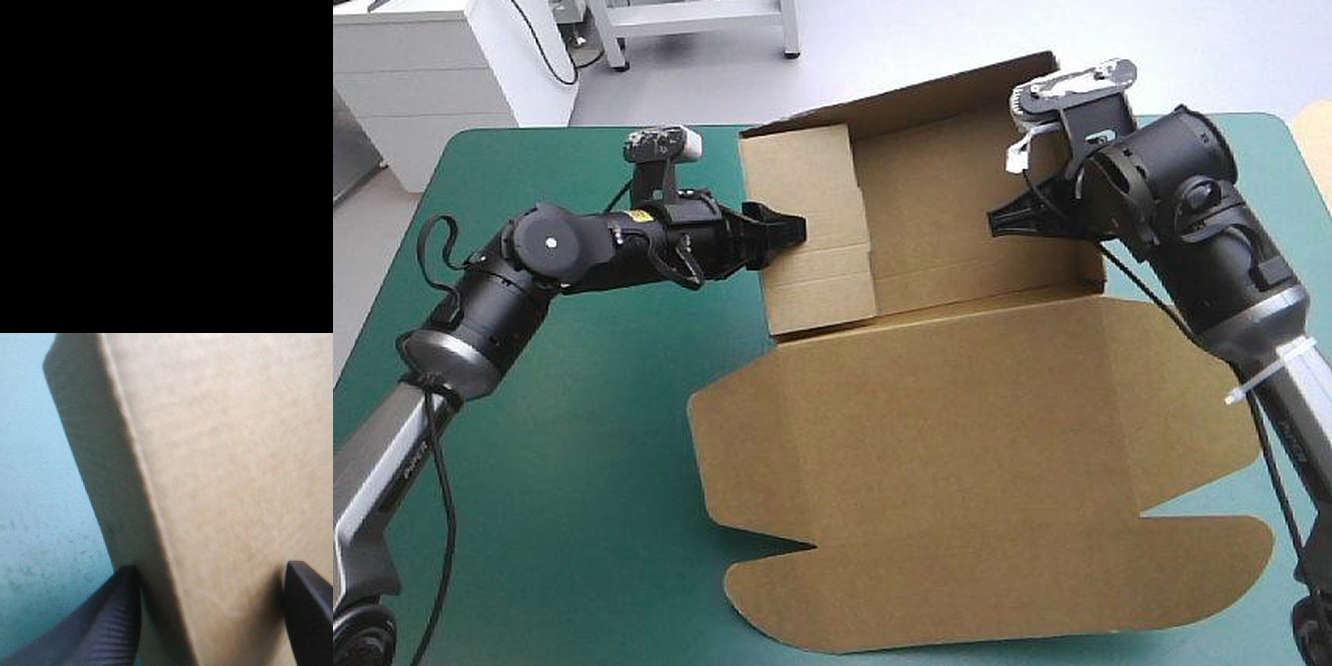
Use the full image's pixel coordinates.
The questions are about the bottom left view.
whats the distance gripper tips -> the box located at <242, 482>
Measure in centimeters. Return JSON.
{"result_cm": 3.9}
